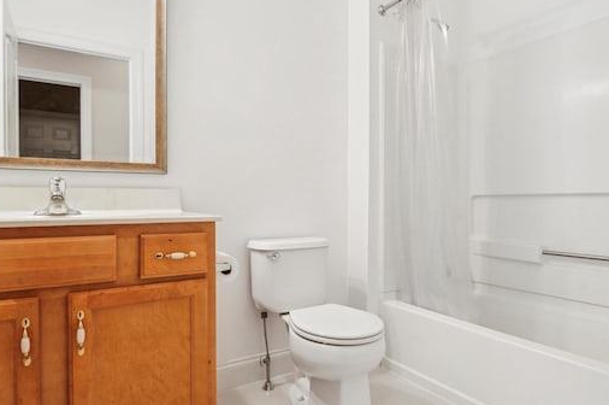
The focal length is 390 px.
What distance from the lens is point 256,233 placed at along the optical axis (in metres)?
1.94

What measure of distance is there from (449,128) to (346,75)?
66 cm

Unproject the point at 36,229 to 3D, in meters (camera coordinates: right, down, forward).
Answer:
(-0.72, 0.07, 1.05)

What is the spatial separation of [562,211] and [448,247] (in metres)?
0.63

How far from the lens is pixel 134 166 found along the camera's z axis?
162cm

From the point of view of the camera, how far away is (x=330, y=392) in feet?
5.02

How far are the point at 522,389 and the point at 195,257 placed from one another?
4.34 feet

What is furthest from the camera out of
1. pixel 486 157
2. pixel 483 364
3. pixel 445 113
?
pixel 486 157

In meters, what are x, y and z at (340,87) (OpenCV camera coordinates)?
(0.20, -0.65, 2.25)

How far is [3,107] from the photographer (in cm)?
140

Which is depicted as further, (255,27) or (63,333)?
(255,27)

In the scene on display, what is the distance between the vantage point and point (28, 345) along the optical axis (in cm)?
100

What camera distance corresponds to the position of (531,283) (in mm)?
2179

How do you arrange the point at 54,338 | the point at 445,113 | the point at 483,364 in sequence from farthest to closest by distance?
the point at 445,113
the point at 483,364
the point at 54,338

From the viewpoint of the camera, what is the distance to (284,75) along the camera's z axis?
2.04 metres

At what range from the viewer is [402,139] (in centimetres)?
208

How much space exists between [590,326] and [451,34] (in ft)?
5.76

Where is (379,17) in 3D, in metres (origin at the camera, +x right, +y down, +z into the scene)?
(0.41, -1.01, 2.18)

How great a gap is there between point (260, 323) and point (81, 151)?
113cm

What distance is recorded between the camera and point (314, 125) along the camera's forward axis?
2.15m

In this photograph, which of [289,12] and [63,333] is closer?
[63,333]

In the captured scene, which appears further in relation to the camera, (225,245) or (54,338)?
(225,245)

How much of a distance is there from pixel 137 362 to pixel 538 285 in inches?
79.0
